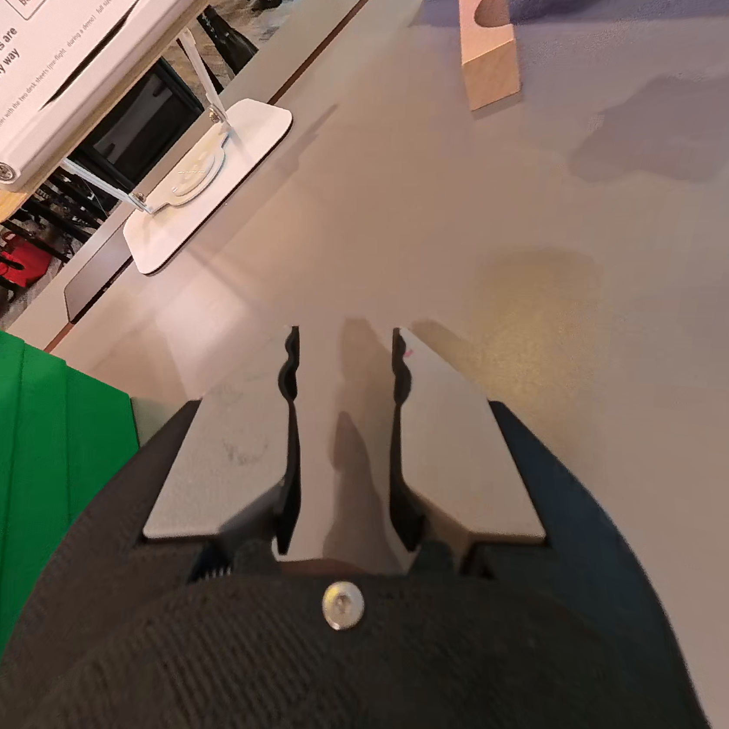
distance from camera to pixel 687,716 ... 4.6 cm
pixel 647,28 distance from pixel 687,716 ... 29.7 cm
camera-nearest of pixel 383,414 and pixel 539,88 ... pixel 383,414
